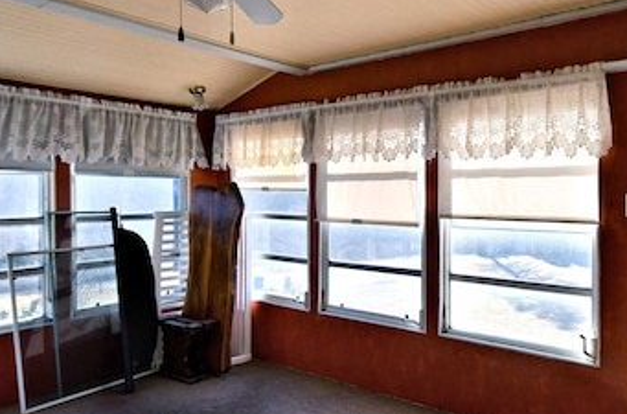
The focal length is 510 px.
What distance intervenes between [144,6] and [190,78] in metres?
1.33

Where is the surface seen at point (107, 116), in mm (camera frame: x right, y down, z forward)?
(-1643, -725, 4256)

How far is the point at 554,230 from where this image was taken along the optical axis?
2955 millimetres

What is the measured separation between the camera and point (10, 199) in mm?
3924

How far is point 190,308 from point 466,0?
332 centimetres

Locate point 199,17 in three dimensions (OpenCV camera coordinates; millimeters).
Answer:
(-647, -1095, 3018)

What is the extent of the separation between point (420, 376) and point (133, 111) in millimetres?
3128

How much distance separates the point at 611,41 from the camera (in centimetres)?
272

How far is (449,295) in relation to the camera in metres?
3.45

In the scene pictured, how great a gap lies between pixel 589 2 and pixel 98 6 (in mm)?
2703

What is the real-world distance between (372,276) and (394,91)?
141cm

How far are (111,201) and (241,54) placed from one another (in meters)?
1.75

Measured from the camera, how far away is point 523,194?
120 inches

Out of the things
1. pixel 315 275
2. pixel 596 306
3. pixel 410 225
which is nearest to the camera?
pixel 596 306

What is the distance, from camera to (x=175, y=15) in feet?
9.93

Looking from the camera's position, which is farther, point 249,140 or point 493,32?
point 249,140

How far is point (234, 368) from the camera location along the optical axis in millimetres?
4421

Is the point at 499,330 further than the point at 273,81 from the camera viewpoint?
No

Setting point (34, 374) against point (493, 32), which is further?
point (34, 374)

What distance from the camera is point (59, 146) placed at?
13.0 feet

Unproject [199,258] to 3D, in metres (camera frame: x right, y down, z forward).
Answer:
(-0.98, 0.46, 4.57)

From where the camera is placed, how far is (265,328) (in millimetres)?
4597

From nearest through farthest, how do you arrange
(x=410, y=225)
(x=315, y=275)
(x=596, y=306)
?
(x=596, y=306), (x=410, y=225), (x=315, y=275)
